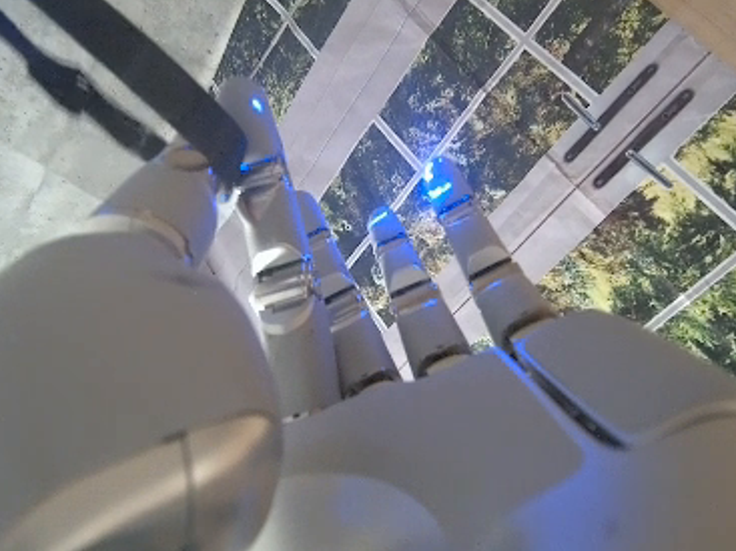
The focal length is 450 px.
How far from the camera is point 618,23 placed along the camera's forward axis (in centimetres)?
50.4

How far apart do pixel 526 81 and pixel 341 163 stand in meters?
0.289

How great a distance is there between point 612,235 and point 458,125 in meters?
0.233

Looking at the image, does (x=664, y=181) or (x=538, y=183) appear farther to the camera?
(x=538, y=183)

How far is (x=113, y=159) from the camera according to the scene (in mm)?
927

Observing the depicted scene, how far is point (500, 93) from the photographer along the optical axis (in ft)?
1.889

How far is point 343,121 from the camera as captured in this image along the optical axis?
27.79 inches

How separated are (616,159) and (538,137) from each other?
9.1cm

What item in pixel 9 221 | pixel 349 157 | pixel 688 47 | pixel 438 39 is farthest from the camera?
pixel 9 221

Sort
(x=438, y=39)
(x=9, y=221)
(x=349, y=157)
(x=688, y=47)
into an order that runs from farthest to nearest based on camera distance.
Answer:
(x=9, y=221) > (x=349, y=157) > (x=438, y=39) > (x=688, y=47)

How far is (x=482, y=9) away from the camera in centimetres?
58.5

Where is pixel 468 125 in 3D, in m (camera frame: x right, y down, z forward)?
(0.134, -0.185, 0.600)

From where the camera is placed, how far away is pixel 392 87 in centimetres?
65.8

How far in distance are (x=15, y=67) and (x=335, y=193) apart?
21.14 inches

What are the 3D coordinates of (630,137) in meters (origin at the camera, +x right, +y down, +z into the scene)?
(0.292, -0.142, 0.502)

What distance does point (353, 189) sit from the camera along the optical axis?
702mm

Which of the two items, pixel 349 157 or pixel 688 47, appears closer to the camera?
pixel 688 47

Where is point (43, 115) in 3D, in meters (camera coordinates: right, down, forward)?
(-0.570, -0.259, 0.778)

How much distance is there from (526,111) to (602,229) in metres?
0.162

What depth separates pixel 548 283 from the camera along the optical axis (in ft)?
1.818

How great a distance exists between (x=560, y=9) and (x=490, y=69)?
0.317ft

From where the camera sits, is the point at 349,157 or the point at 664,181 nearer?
the point at 664,181

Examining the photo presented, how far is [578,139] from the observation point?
20.84 inches
